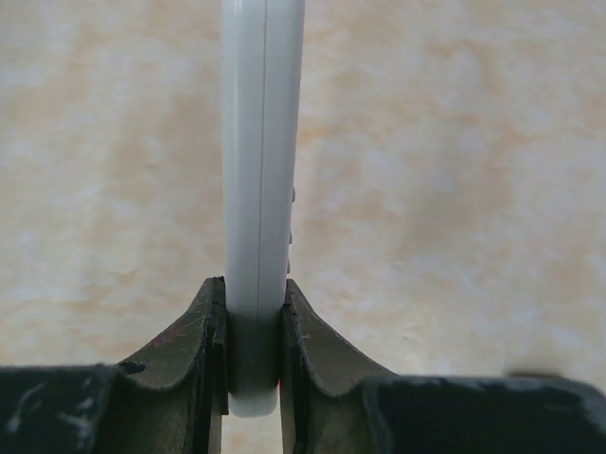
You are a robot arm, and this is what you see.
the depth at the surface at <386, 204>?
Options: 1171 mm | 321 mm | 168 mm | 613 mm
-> 321 mm
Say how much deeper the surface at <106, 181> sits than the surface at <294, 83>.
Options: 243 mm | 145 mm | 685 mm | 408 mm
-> 243 mm
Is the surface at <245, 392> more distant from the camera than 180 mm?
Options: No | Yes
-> No
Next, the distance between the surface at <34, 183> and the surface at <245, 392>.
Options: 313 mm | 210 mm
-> 313 mm
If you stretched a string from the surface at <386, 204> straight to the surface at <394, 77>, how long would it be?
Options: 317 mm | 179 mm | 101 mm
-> 101 mm
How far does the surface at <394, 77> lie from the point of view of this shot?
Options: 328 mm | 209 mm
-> 328 mm
